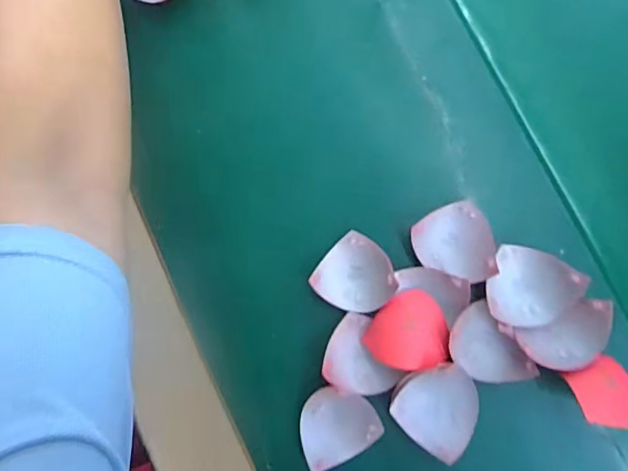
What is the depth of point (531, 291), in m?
0.336
